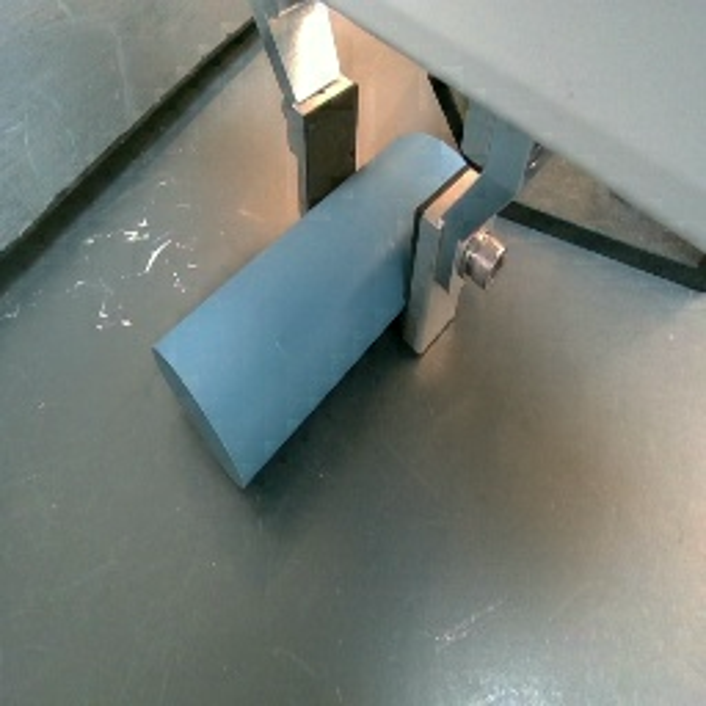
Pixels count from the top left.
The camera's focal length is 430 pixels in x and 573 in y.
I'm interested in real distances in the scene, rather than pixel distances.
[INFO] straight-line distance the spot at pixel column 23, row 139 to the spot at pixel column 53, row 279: 1.6 in
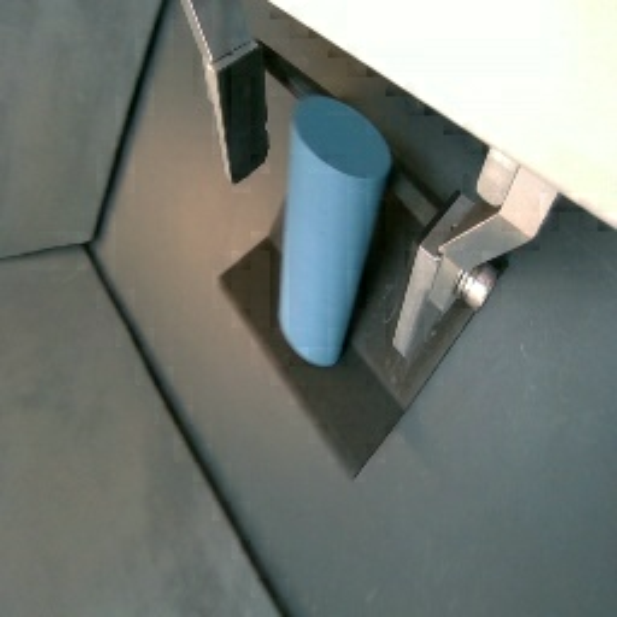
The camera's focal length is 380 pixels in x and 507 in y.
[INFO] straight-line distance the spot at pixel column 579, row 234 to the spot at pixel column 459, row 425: 3.4 in
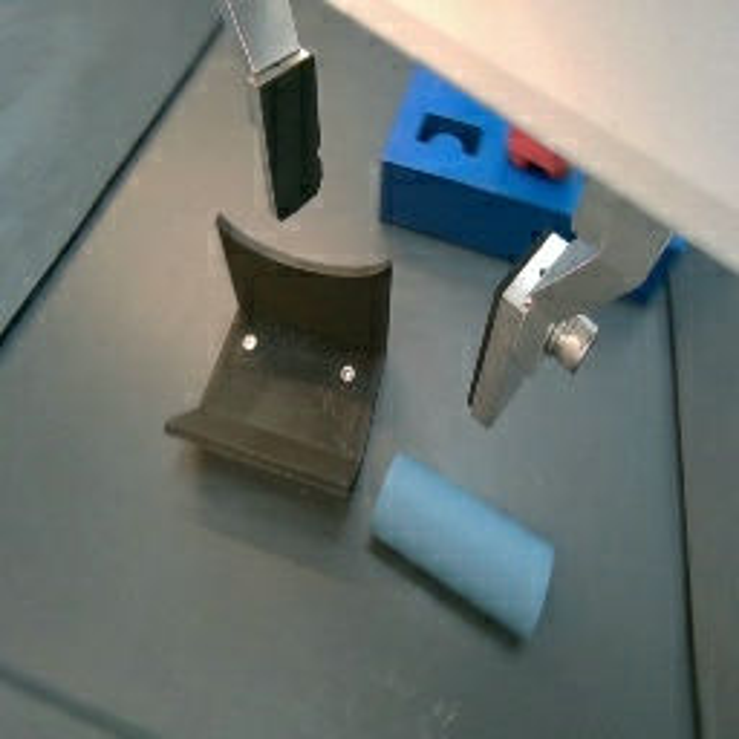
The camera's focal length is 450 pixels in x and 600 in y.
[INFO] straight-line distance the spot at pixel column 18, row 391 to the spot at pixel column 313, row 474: 9.4 in
